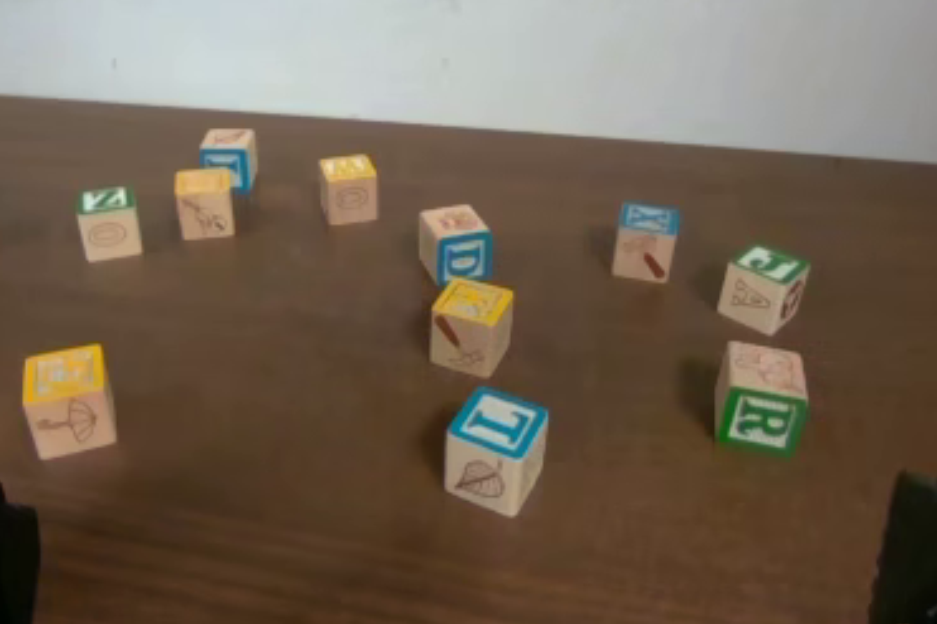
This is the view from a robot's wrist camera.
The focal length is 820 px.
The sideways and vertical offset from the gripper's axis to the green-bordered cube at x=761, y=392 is 14.0 cm to the right and 12.8 cm down.
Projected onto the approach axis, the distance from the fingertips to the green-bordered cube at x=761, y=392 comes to 20.4 cm.
